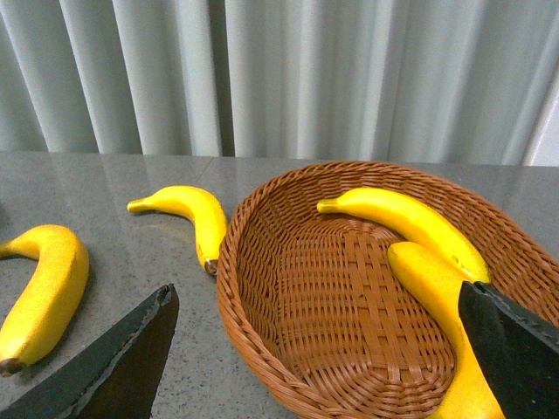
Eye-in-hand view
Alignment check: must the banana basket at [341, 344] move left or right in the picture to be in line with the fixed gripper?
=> Left
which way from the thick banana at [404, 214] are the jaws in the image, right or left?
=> Left
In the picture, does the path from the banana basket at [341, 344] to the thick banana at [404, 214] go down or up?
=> Up
